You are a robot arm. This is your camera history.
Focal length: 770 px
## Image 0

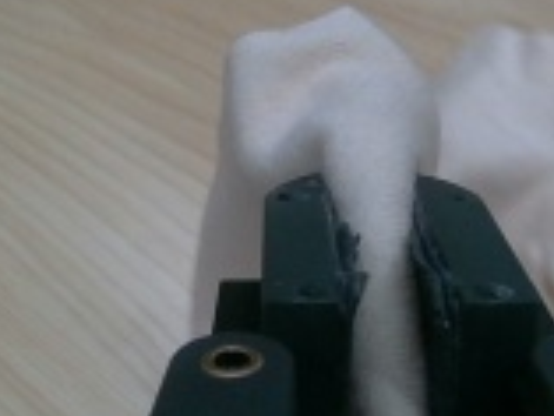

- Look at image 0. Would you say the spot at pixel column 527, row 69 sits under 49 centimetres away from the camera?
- yep
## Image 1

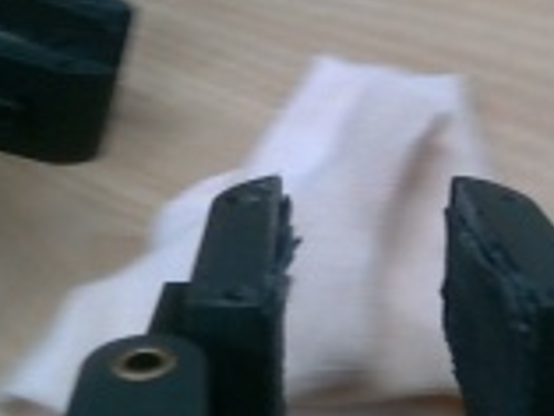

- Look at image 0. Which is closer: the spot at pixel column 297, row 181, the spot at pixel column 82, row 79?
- the spot at pixel column 297, row 181
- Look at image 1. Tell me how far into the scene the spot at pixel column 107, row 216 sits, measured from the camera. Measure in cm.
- 19.4 centimetres
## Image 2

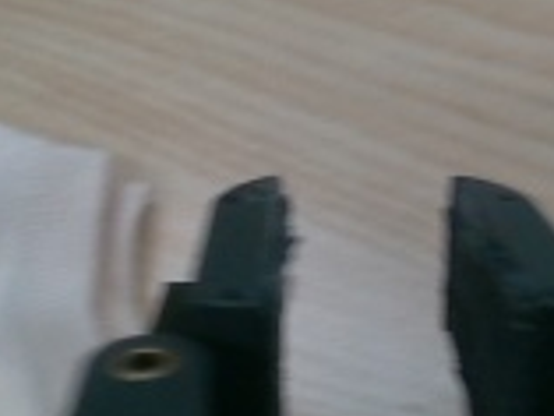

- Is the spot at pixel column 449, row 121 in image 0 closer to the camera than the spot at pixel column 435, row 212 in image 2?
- nope
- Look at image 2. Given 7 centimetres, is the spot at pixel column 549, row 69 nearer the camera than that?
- nope
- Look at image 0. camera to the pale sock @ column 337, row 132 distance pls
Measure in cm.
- 11.9 centimetres
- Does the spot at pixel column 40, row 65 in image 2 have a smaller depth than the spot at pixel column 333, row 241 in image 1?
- nope
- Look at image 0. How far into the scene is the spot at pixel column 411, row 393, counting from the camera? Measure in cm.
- 8.4 centimetres
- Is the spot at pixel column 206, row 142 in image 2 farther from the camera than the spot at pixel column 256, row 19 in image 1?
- nope
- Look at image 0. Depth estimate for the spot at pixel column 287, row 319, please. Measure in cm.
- 7.7 centimetres
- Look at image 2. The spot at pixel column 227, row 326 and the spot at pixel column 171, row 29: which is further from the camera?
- the spot at pixel column 171, row 29
